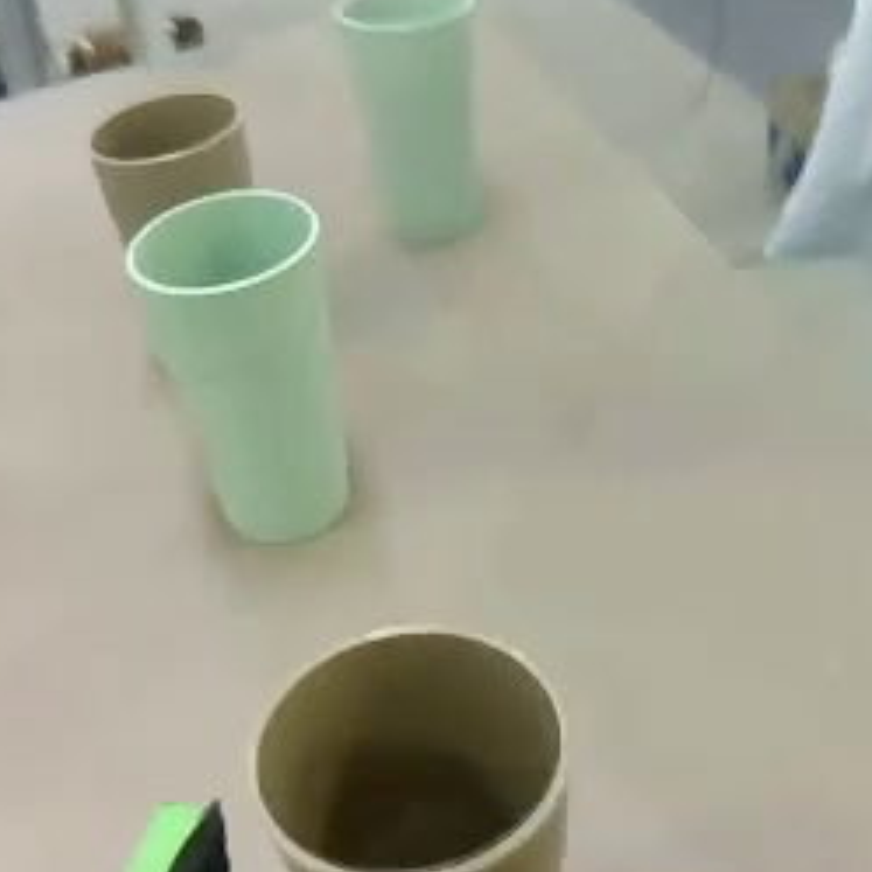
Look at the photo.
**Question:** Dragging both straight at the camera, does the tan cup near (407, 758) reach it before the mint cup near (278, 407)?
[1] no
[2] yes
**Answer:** [2] yes

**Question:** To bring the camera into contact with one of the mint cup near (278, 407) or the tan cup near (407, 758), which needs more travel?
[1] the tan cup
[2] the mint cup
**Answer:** [2] the mint cup

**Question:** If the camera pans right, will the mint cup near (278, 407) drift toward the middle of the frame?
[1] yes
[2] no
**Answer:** [2] no

